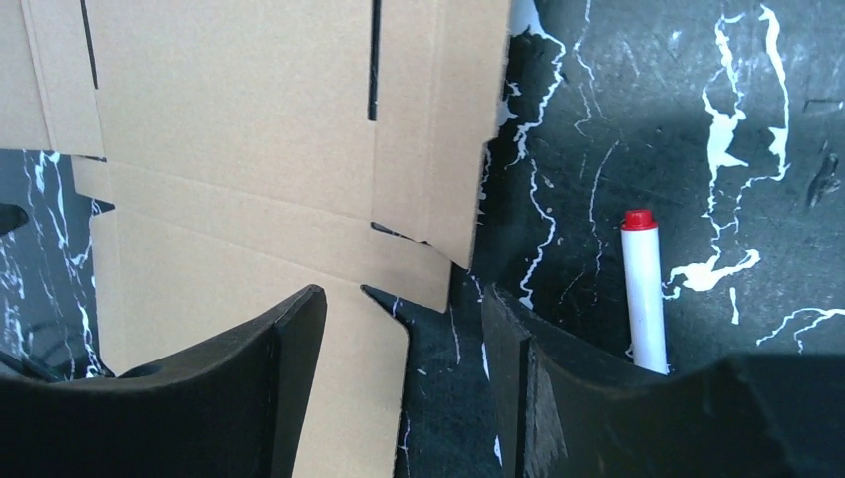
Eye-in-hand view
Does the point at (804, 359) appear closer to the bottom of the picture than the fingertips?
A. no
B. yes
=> B
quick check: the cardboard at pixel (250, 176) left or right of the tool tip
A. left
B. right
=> A
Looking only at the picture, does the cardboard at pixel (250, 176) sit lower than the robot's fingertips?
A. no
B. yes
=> A
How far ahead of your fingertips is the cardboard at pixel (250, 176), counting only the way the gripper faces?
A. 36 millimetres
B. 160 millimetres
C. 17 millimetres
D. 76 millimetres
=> D
